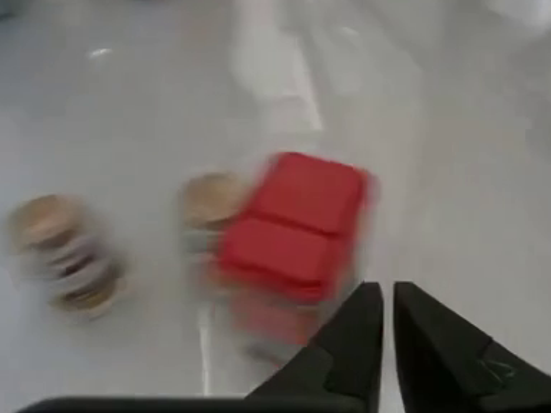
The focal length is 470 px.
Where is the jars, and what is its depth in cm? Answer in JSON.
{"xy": [62, 250], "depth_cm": 19.8}
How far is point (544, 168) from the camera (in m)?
0.306
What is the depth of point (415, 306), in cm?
8.9
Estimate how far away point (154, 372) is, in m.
0.212
